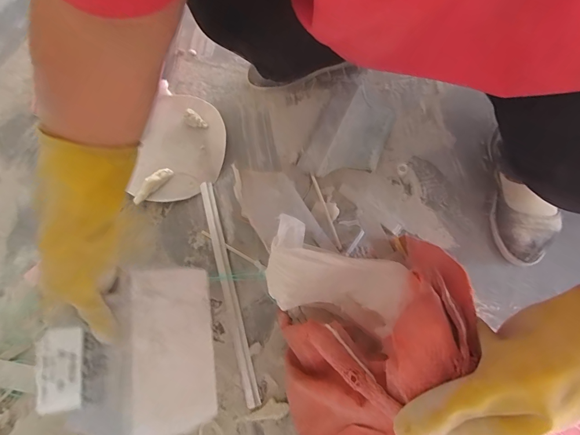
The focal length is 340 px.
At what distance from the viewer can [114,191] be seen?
34.0 centimetres

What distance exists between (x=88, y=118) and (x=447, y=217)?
1.680 ft

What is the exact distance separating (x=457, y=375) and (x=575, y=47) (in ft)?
0.69

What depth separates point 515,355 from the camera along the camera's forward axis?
0.21m

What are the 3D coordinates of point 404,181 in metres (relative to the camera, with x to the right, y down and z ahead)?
(0.193, -0.062, 0.578)

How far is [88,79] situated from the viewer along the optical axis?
10.87 inches

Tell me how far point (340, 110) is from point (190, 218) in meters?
0.33

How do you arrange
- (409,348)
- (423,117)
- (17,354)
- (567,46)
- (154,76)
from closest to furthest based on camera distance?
(567,46) < (409,348) < (154,76) < (17,354) < (423,117)

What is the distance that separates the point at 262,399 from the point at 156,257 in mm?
265

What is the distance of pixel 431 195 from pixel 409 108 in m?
0.17

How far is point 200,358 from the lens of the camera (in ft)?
1.35

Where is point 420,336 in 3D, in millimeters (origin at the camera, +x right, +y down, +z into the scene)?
(93, 85, 246)

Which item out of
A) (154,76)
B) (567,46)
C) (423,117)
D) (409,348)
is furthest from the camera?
(423,117)

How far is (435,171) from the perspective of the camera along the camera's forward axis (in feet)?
1.93

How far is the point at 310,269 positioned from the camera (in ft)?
1.27

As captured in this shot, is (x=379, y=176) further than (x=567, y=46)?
Yes

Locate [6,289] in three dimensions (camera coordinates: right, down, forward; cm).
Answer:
(-44.3, 11.3, 53.8)

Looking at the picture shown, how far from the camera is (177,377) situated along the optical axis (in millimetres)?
395

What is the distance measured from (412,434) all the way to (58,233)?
0.33 metres

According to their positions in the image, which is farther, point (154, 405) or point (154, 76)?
point (154, 405)

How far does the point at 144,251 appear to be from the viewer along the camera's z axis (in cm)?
54.5

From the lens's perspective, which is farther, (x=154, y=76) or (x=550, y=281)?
(x=550, y=281)

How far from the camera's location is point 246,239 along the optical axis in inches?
21.99
